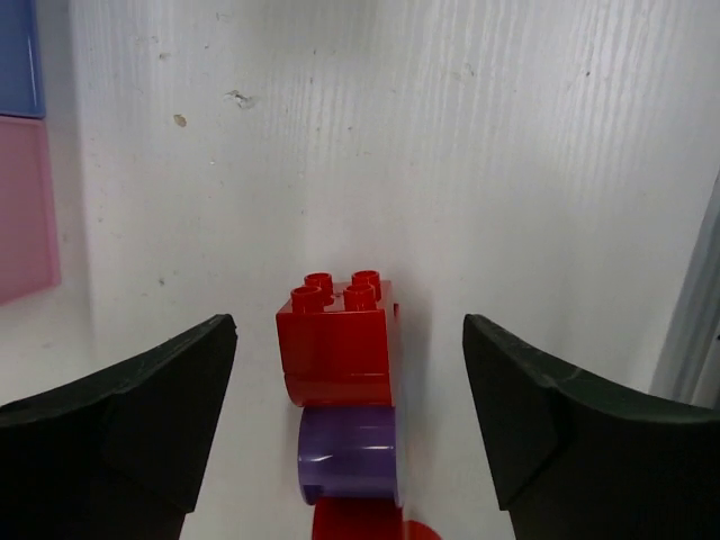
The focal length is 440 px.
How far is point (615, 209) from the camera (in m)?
0.166
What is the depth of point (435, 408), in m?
0.197
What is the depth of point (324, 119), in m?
0.171
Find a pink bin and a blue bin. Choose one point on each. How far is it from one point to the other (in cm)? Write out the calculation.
Pink bin: at (28, 235), depth ≈ 18.4 cm
Blue bin: at (20, 79), depth ≈ 17.2 cm
Difference across the image ≈ 6.1 cm
Depth difference = 18.4 - 17.2 = 1.2 cm
Distance = sqrt(difference across the image^2 + depth difference^2) = sqrt(6.1^2 + 1.2^2) = 6.2 cm
